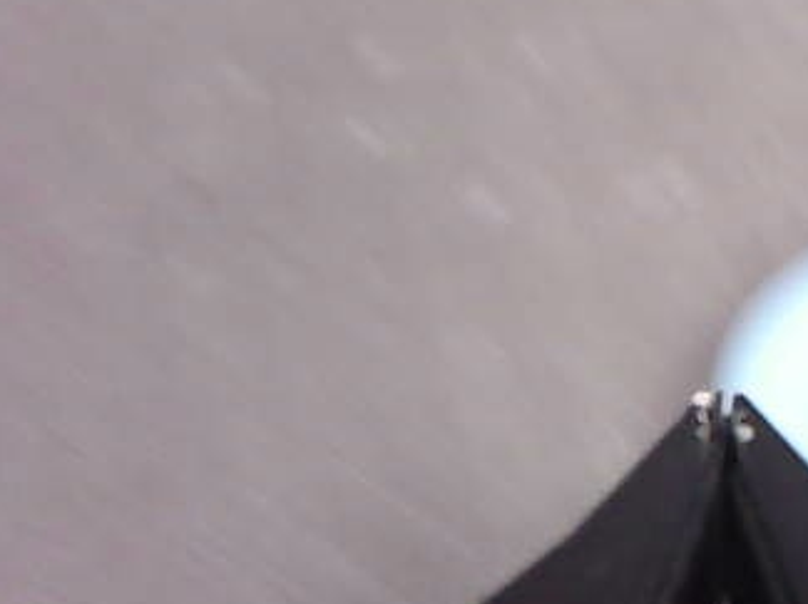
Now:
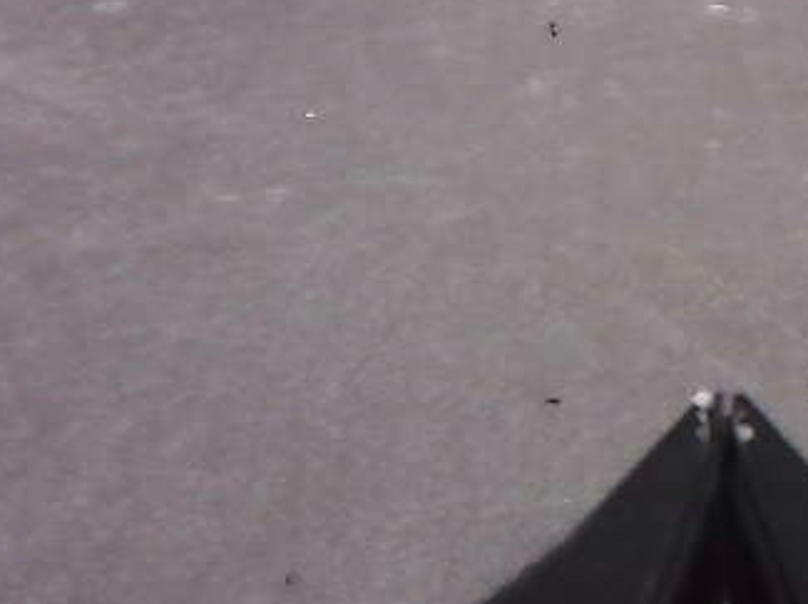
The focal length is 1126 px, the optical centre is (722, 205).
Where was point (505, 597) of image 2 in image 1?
on the gripper
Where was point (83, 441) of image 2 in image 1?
out of view
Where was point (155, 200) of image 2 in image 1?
out of view
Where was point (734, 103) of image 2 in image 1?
[384, 259]
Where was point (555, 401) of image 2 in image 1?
out of view
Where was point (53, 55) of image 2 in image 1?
out of view
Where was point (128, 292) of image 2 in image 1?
out of view
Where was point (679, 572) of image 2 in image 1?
on the gripper
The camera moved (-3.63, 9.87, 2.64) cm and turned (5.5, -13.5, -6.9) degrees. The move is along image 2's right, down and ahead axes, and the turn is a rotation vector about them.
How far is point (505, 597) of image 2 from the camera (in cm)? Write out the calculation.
Same point in image 1: it moves with the camera, so can't triangulate
Depth by eye ≈ 8.6 cm
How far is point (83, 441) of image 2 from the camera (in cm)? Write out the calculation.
Same point in image 1: out of view, so can't triangulate
Depth by eye ≈ 29.8 cm
